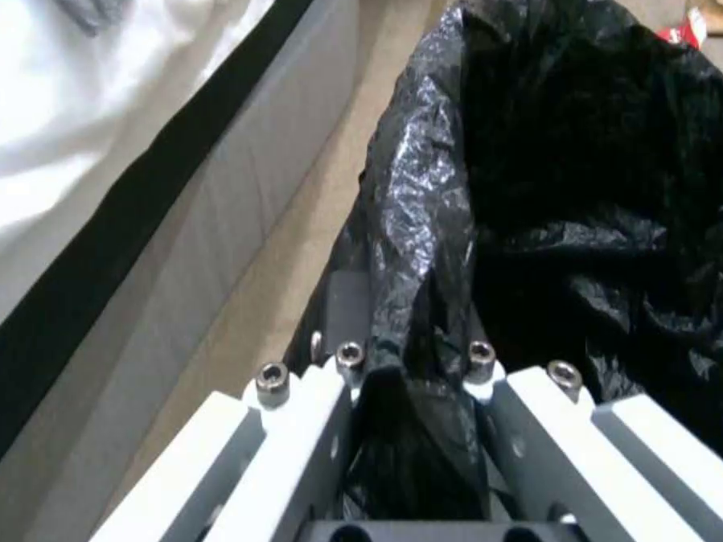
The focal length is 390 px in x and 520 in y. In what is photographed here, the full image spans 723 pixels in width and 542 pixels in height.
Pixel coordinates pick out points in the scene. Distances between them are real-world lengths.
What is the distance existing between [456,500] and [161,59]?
31.1 centimetres

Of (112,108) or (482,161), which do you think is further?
(112,108)

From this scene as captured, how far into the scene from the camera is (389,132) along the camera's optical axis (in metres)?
0.12

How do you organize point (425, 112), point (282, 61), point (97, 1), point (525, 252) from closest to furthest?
point (425, 112), point (525, 252), point (97, 1), point (282, 61)

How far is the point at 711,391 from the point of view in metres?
0.17

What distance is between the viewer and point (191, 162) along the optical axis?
0.43 metres

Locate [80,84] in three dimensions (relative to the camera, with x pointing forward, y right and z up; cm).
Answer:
(22.9, -16.9, 8.4)

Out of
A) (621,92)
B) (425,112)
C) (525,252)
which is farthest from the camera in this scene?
(525,252)

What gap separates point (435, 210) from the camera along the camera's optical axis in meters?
0.11

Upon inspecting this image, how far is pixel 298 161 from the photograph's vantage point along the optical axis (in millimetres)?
700

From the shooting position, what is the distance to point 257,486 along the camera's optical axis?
0.219 ft

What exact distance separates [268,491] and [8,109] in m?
0.23

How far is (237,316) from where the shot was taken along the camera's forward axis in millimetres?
573

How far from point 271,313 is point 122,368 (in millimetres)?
202

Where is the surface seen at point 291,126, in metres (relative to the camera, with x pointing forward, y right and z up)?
(0.655, -0.118, 0.182)

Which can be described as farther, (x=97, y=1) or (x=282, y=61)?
(x=282, y=61)

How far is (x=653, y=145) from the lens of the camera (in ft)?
0.57

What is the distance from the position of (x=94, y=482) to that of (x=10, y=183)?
295 mm

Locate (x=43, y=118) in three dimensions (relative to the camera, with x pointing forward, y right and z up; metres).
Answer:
(0.212, -0.177, 0.064)

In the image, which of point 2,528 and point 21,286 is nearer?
point 21,286

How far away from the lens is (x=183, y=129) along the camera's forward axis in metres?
0.40

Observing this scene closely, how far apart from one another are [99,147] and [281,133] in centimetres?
38.5

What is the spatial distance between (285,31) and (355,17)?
350 mm
